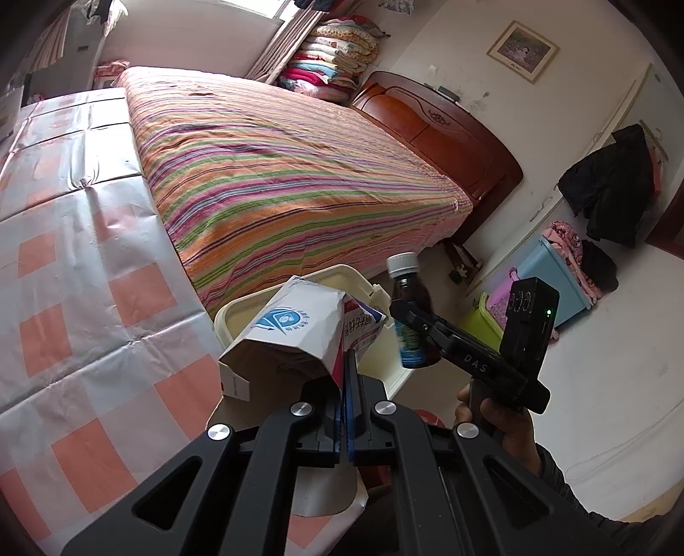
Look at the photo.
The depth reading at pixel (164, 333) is 18cm.
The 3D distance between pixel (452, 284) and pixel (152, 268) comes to 178cm.
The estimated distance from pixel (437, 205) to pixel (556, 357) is 93cm.
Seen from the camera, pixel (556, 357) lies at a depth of 90cm.
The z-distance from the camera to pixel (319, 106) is 138cm.
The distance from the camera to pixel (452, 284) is 171cm.
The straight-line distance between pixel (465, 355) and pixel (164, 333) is 24cm.
